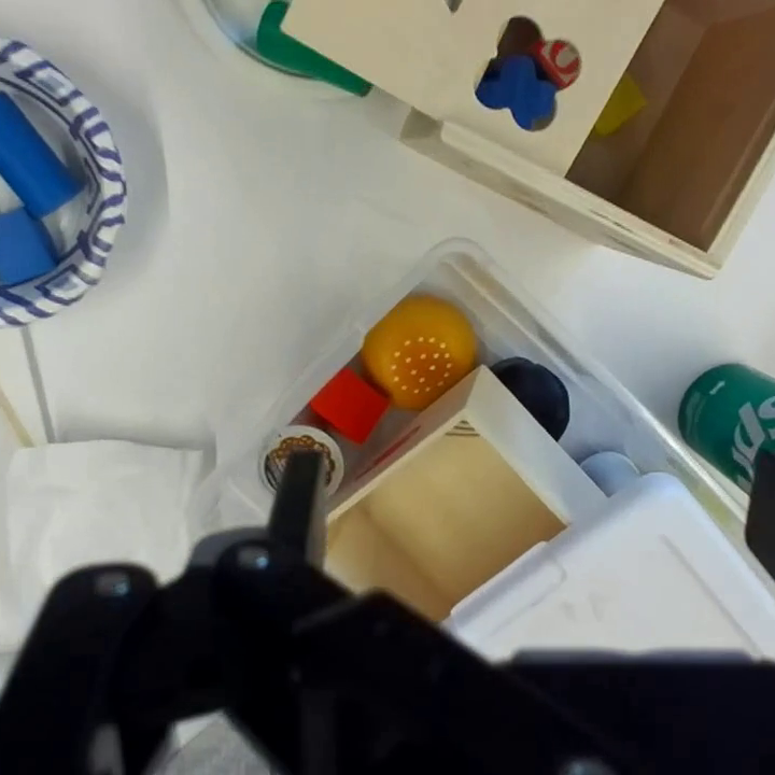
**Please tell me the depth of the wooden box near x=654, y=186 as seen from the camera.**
0.431m.

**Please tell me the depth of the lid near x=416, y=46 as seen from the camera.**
0.322m.

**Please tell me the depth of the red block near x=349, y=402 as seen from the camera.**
0.453m.

